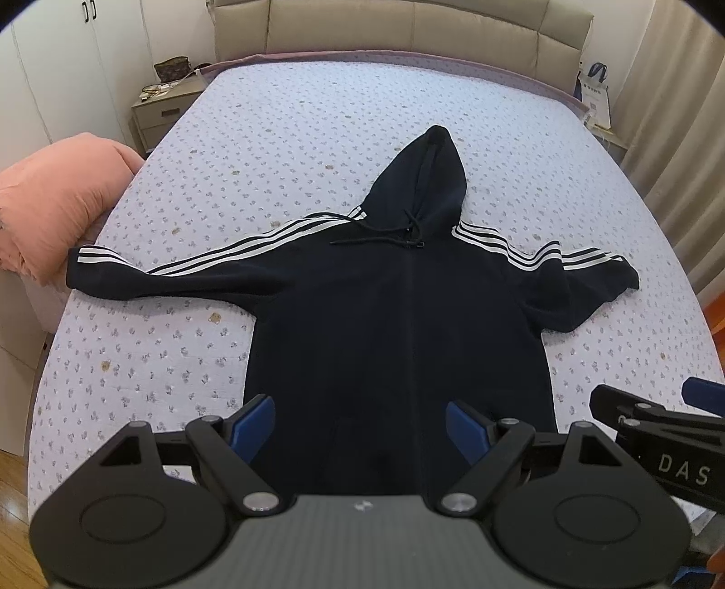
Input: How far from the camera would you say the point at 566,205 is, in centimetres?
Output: About 85.7 centimetres
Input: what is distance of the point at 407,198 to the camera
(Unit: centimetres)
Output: About 74.2 centimetres
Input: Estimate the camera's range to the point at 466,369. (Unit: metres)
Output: About 0.539 metres
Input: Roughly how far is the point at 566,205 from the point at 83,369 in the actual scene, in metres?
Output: About 1.279 metres
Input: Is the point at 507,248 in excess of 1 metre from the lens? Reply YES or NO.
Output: NO
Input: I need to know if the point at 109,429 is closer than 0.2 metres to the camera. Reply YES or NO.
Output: NO
